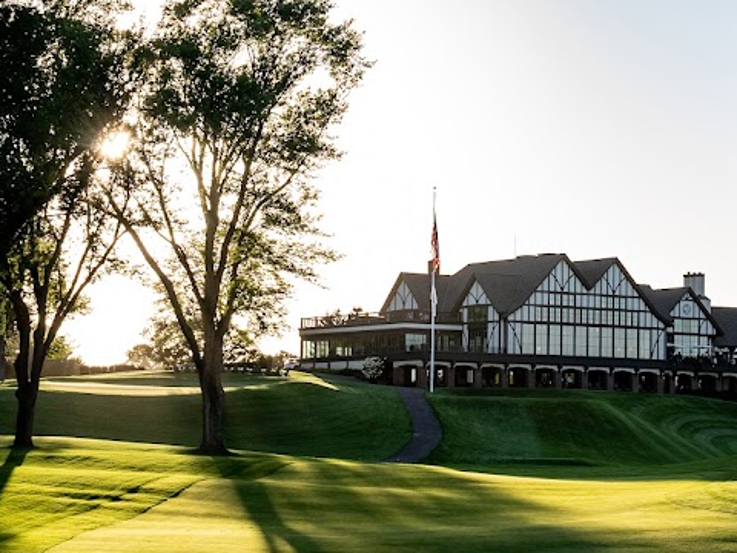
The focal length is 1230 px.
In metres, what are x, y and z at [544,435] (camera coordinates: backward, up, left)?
(-77.70, -10.15, -11.18)

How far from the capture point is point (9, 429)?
69.7 meters

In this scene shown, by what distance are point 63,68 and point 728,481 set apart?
2758 centimetres

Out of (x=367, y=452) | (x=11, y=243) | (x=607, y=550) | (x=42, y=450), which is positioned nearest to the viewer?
(x=607, y=550)

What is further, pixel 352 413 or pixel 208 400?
pixel 352 413

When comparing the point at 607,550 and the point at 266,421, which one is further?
the point at 266,421

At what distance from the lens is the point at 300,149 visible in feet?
162

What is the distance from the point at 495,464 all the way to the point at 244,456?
64.7 ft

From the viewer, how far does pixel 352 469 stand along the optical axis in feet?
157

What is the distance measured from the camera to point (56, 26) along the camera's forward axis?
39432 millimetres

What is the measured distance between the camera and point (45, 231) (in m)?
44.2

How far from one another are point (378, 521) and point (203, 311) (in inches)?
678

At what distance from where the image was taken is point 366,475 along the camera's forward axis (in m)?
45.8

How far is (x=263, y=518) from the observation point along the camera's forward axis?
34644mm

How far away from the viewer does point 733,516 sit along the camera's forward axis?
35.0m

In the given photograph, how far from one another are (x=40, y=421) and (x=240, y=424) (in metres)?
11.3

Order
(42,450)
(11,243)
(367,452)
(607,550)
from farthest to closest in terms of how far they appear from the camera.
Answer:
(367,452), (42,450), (11,243), (607,550)

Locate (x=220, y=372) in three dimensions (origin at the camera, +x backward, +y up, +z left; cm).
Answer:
(-5176, -394, 599)

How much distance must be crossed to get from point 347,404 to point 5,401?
794 inches

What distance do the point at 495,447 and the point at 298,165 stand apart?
29.1 m

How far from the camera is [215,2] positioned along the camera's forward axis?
48675mm

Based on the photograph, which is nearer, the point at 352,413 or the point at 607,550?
the point at 607,550

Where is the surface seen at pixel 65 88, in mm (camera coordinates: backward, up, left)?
(-39426, 5784, 9214)
